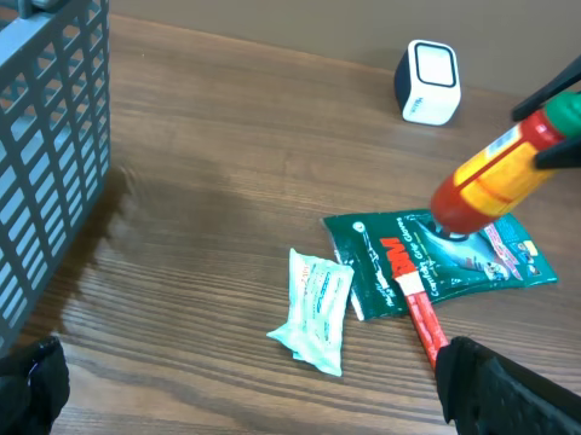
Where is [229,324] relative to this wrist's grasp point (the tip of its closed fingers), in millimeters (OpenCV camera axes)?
(-56, 78, 314)

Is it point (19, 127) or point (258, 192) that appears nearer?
point (19, 127)

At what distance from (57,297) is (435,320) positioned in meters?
0.405

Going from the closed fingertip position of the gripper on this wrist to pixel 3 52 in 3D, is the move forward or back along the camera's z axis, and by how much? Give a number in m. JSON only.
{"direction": "forward", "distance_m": 0.089}

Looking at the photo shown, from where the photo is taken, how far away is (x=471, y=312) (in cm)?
49.3

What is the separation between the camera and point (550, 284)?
0.550 meters

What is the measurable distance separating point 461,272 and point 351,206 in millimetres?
160

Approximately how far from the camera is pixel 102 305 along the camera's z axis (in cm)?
38.7

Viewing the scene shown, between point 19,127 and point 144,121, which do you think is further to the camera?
point 144,121

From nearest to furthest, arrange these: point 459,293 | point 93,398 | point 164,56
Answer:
point 93,398, point 459,293, point 164,56

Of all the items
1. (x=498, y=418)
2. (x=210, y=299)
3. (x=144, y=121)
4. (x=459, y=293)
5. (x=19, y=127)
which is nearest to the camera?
(x=498, y=418)

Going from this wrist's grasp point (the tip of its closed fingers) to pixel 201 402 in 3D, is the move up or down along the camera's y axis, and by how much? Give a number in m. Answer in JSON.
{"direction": "down", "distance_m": 0.139}

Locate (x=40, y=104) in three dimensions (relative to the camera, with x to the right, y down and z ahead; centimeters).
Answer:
(-16.8, -7.6, 24.9)

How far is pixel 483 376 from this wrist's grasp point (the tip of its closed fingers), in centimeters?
5.0

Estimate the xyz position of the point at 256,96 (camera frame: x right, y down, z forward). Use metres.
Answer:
(-0.058, -0.199, 0.641)

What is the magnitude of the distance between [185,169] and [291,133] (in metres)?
0.179

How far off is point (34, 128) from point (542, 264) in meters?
0.600

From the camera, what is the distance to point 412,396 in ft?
1.356

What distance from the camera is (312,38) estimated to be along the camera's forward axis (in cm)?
73.3

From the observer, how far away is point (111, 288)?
0.399 m

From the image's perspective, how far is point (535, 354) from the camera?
47.9 centimetres

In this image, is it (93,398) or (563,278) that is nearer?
(93,398)

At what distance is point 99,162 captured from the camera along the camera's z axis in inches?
16.01

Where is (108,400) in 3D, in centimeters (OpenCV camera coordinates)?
(-16.5, 16.6, 34.0)

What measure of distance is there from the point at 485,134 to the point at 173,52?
1.860ft

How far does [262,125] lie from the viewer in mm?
602

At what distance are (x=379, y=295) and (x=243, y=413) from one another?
0.648 feet
